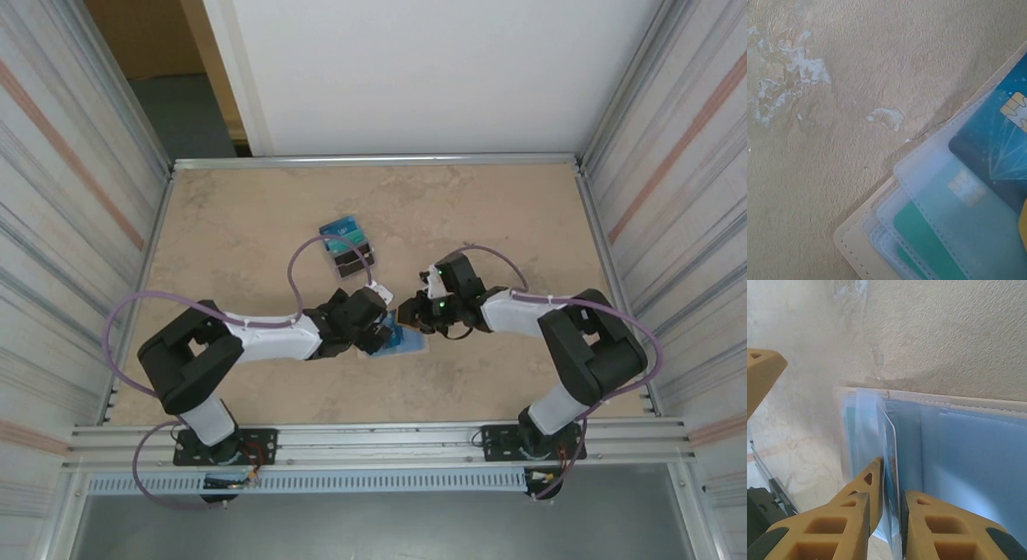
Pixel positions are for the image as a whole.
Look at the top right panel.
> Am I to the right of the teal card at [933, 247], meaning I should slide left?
No
